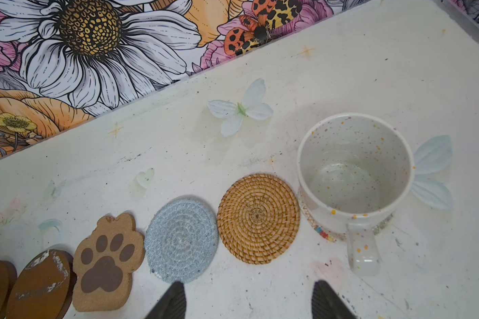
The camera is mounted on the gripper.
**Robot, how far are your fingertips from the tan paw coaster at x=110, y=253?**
About 31.1 centimeters from the tan paw coaster at x=110, y=253.

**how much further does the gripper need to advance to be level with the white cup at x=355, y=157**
About 17.1 centimeters.

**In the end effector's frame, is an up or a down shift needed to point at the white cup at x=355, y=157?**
In gripper coordinates, pointing straight at the white cup at x=355, y=157 requires the gripper to move down.

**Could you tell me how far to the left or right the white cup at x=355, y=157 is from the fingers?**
I'd say 11.9 centimeters right.

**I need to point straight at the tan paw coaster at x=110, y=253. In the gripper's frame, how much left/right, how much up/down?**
The in-plane displacement from the gripper axis to the tan paw coaster at x=110, y=253 amounts to 19.8 centimeters left and 16.8 centimeters down.

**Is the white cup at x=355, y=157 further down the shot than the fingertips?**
No.

